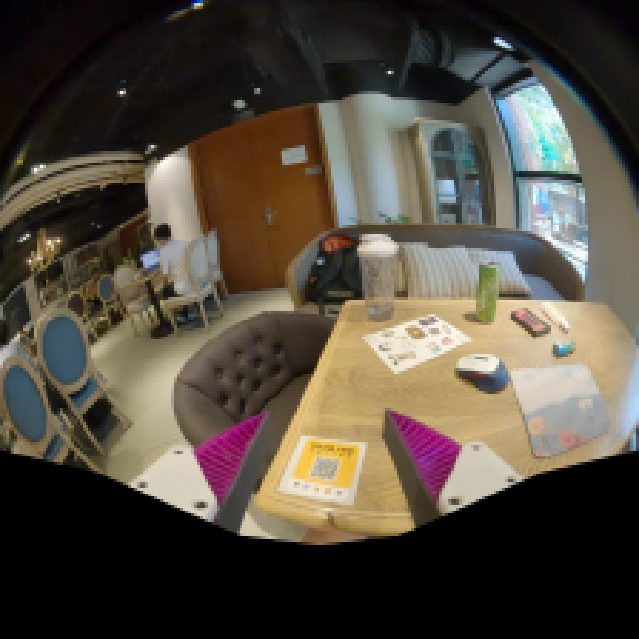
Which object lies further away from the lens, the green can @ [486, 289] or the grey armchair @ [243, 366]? the grey armchair
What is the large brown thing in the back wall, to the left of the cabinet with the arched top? A wooden door
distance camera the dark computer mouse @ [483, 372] approximately 0.36 m
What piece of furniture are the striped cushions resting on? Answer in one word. Sofa
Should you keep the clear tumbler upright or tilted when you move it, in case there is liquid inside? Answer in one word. Upright
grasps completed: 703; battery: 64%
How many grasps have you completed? I have completed 703 grasps.
